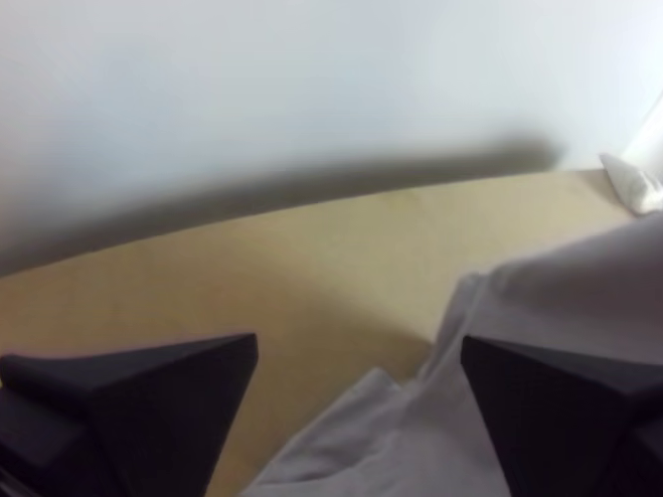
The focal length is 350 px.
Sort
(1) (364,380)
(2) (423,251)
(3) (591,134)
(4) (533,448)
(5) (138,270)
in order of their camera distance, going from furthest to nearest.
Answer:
(3) (591,134) > (2) (423,251) > (5) (138,270) > (1) (364,380) > (4) (533,448)

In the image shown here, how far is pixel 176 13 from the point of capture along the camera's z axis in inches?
9.21

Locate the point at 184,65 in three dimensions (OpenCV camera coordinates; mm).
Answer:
(-145, -176, 281)

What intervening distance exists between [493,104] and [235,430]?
538 mm

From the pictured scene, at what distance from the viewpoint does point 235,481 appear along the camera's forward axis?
194 mm

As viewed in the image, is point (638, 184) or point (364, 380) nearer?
point (364, 380)

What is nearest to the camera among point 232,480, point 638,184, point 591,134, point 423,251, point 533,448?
point 533,448

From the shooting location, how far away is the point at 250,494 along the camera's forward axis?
190 mm

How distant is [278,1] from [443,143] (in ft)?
1.116

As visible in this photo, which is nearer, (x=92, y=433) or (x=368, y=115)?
(x=92, y=433)

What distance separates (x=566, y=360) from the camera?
6.0 cm

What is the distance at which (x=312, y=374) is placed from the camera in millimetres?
249

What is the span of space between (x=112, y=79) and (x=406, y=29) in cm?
31.3

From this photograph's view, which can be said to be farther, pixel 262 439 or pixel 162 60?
pixel 162 60

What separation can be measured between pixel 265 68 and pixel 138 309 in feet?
0.850

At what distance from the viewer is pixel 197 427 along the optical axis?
70 millimetres

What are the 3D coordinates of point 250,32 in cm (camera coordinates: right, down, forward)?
(-8.1, -20.5, 27.9)

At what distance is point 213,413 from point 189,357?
2.0 cm

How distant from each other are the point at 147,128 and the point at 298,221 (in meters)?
0.196

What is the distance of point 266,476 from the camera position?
0.656 feet

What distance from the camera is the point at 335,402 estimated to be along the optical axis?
0.778 feet

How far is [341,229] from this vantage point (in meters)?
0.332

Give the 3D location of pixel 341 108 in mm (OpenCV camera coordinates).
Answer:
(10, -170, 396)
